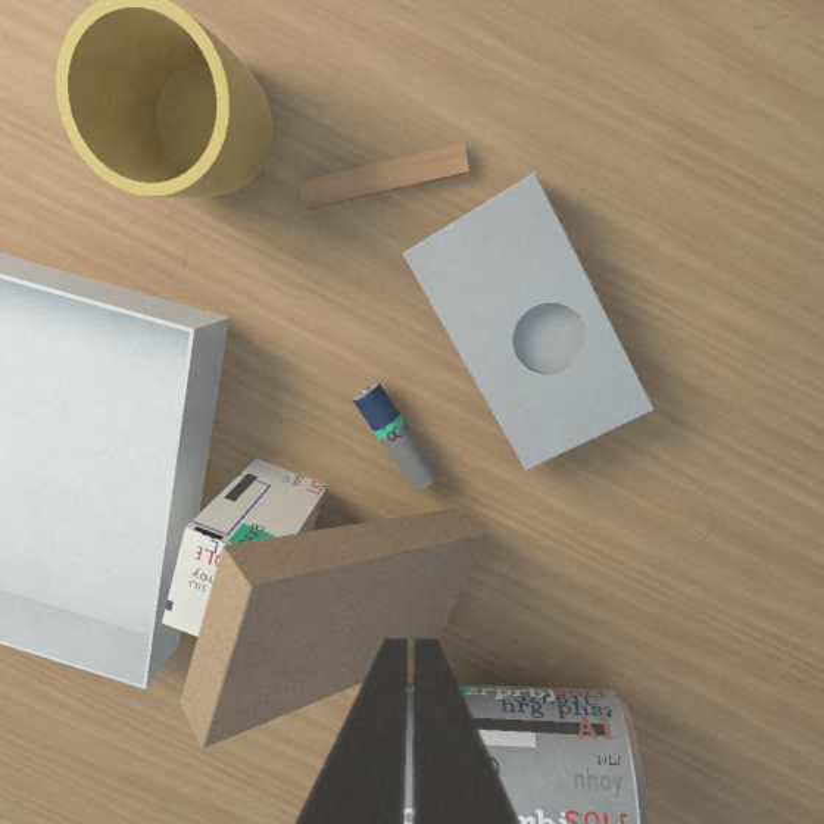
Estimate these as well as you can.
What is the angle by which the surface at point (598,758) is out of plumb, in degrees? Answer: About 31°
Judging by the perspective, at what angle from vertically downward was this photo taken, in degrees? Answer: About 18°
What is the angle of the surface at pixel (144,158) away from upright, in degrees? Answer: About 5°
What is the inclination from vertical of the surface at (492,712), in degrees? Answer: About 3°
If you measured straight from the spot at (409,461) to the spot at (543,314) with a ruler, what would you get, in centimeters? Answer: About 8.4 cm
